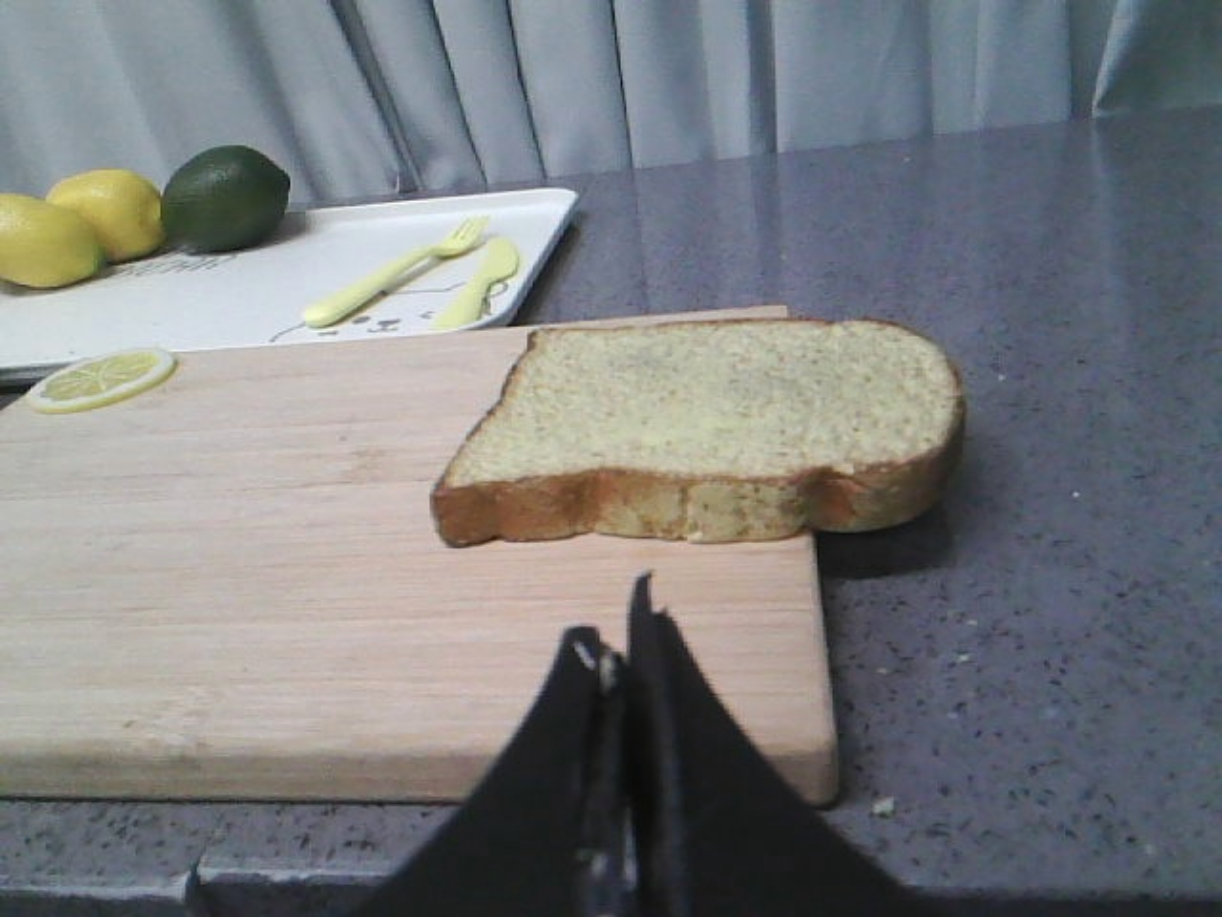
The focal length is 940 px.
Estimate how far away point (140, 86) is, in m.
0.761
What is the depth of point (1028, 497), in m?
0.276
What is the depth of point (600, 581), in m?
0.240
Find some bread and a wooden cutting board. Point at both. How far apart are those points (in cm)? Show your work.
Bread: at (716, 430), depth ~ 26.9 cm
Wooden cutting board: at (251, 575), depth ~ 26.1 cm
Difference across the image ~ 13.6 cm
Depth difference = 26.9 - 26.1 = 0.8 cm
Straight-line distance = sqrt(difference across the image**2 + depth difference**2) = sqrt(13.6**2 + 0.8**2) = 13.6 cm
